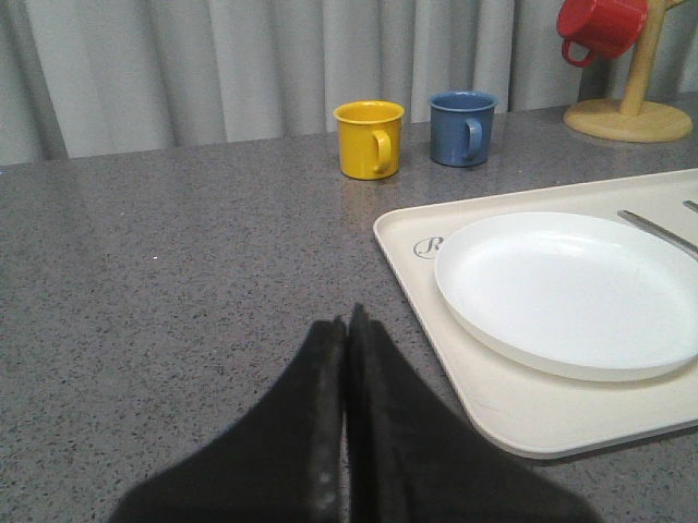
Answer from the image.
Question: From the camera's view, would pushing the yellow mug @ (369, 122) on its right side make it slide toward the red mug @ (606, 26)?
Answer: no

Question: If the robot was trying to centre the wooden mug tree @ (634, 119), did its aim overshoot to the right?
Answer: no

